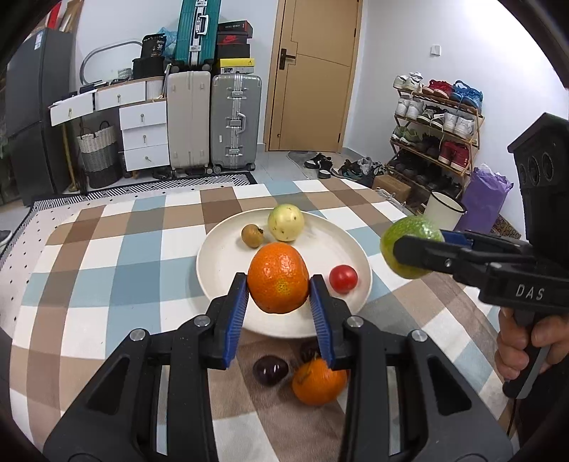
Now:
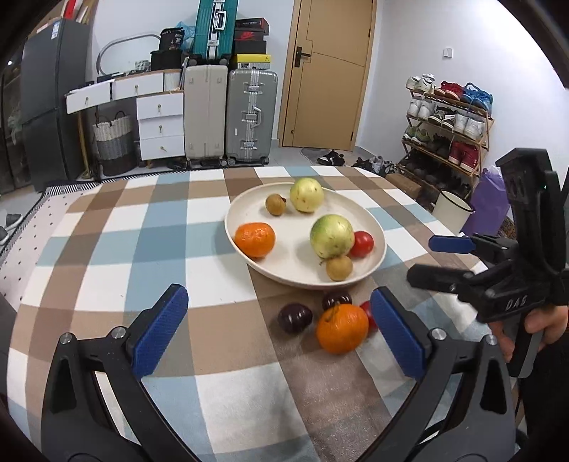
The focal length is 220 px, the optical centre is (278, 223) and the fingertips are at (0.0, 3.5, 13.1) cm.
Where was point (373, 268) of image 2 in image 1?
[359, 306]
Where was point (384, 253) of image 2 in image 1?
[370, 285]
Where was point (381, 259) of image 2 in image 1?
[367, 293]
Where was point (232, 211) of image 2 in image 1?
[206, 246]
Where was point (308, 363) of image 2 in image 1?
[286, 412]
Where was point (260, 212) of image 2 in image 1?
[236, 244]
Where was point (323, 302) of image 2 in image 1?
[301, 351]
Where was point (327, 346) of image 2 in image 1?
[303, 399]
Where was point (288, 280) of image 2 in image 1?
[261, 332]
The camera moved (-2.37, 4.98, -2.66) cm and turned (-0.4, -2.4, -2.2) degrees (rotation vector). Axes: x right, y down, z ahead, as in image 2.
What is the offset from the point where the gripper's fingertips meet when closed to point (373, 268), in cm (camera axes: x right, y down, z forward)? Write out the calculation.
In image 1: (359, 306)
Lens distortion: too large to triangulate
Depth by eye ≈ 26.6 cm
Right of the camera ≈ 12.5 cm
Down from the camera ≈ 6.0 cm
From the fingertips = (right, down, depth) - fingertips = (12.5, 6.0, 26.6) - (0.0, 3.5, 13.1) = (12.5, 2.5, 13.5) cm
Would closing now pinch that exact spot? no
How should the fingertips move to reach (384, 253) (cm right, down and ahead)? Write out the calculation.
In image 1: (370, 285)
Lens distortion: too large to triangulate
Depth by eye ≈ 28.8 cm
Right of the camera ≈ 15.2 cm
Down from the camera ≈ 4.4 cm
From the fingertips = (right, down, depth) - fingertips = (15.2, 4.4, 28.8) - (0.0, 3.5, 13.1) = (15.2, 0.9, 15.7) cm
Would closing now pinch that exact spot? no
